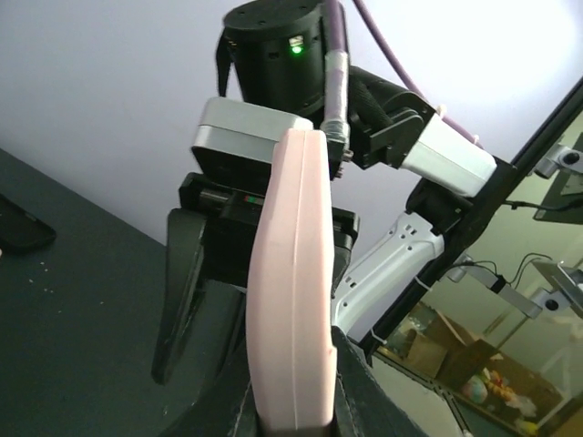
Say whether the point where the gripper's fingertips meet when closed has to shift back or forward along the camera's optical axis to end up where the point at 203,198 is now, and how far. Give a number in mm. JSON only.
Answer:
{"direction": "forward", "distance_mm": 102}

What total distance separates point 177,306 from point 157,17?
0.669 m

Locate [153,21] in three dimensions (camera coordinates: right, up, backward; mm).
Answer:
(-256, 369, -653)

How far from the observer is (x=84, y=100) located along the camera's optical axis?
69.2 cm

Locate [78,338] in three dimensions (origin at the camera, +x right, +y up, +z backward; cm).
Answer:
(-25.1, -13.7, -41.6)

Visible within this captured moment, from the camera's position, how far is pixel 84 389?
369 mm

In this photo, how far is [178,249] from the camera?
0.566ft

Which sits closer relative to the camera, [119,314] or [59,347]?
[59,347]

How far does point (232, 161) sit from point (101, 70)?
2.231 feet

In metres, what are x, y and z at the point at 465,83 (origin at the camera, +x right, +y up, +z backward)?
(0.326, 0.261, -0.670)

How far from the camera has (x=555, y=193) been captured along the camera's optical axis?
30.30 inches

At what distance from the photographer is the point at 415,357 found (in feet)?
10.934

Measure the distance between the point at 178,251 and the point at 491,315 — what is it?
362.7 cm

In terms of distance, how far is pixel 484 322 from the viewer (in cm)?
321.3

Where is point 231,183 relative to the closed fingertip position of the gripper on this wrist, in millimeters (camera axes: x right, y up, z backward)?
(-31, 52, -87)

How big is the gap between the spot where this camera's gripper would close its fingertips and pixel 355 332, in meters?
0.800

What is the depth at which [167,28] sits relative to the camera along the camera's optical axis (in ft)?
2.154

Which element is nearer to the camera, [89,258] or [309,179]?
[309,179]

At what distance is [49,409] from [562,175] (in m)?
0.967

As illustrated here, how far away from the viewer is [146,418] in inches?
15.06

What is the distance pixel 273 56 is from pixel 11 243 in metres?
0.469

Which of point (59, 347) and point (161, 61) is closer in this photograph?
point (59, 347)

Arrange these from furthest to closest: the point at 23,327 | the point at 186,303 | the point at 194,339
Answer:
the point at 194,339, the point at 23,327, the point at 186,303

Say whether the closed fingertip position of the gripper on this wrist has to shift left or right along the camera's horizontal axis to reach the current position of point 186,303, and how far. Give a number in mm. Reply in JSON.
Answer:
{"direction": "left", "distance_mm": 50}

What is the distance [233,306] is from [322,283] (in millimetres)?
643

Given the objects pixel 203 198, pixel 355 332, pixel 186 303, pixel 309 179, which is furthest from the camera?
pixel 355 332

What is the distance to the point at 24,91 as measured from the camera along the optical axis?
27.06 inches
